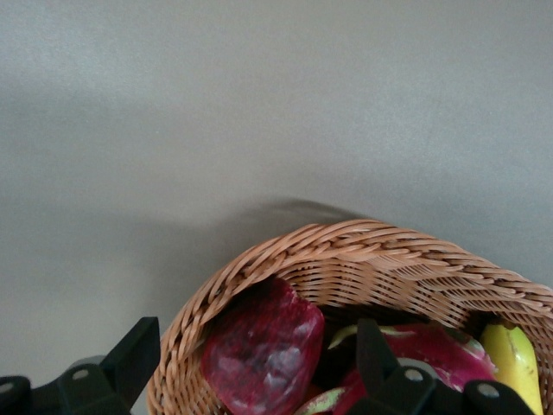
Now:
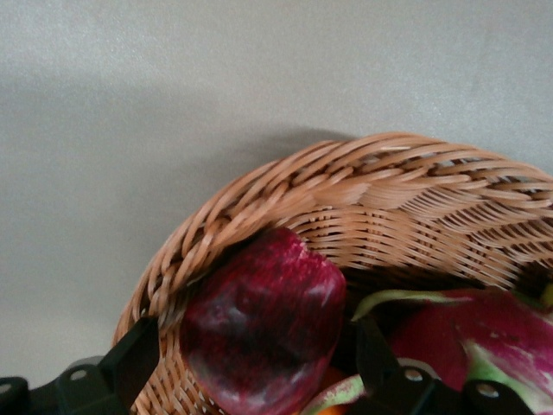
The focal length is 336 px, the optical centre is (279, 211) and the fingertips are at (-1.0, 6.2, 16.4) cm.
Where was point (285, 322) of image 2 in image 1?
[281, 350]
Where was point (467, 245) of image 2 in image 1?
[416, 289]
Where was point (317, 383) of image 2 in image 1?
[302, 395]
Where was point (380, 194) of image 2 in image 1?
[350, 256]
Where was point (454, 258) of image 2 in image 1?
[406, 298]
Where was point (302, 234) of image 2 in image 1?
[291, 280]
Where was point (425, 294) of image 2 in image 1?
[382, 328]
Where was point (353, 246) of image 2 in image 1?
[330, 289]
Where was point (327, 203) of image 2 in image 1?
[311, 258]
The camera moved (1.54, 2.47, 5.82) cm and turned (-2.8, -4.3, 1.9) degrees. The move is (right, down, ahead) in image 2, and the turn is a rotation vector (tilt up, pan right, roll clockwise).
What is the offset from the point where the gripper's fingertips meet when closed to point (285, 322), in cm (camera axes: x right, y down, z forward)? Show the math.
Match in image 1: (281, 350)
Lens distortion: small
Without the rotation = (281, 350) rotated by (2.8, 4.3, -1.9) degrees = (310, 331)
Disparity in x = 310 - 285 = 25 px
Pixels from centre = 310 - 279 = 31 px
Depth = (focal length * move right - pixels from centre * move ahead) / disparity = (336 * 1.54 - 31 * 5.82) / 25 = (517.44 - 180.42) / 25 = 337.02 / 25 = 13.5 cm
Right of the camera = (x - centre x) * depth / focal length = (285 - 279) * 13.5 / 336 = 0.2 cm
Down from the camera = (y - centre y) * depth / focal length = (322 - 211) * 13.5 / 336 = 4.5 cm
Offset = (right, down, depth) - fingertips = (0.2, 4.5, 13.5) - (-1.0, 6.2, 16.4) = (1.2, -1.7, -2.9) cm
Between the fingers? no
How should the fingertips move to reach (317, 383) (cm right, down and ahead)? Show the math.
Match in image 1: (302, 395)
Lens distortion: small
Without the rotation = (302, 395) rotated by (2.8, 4.3, -1.9) degrees = (332, 374)
Disparity in x = 332 - 317 = 15 px
Pixels from centre = 332 - 279 = 53 px
Depth = (focal length * move right - pixels from centre * move ahead) / disparity = (336 * 1.54 - 53 * 5.82) / 15 = (517.44 - 308.46) / 15 = 208.98 / 15 = 13.9 cm
Right of the camera = (x - centre x) * depth / focal length = (317 - 279) * 13.9 / 336 = 1.6 cm
Down from the camera = (y - centre y) * depth / focal length = (383 - 211) * 13.9 / 336 = 7.1 cm
Offset = (right, down, depth) - fingertips = (1.6, 7.1, 13.9) - (-1.0, 6.2, 16.4) = (2.6, 0.9, -2.5) cm
Between the fingers? maybe
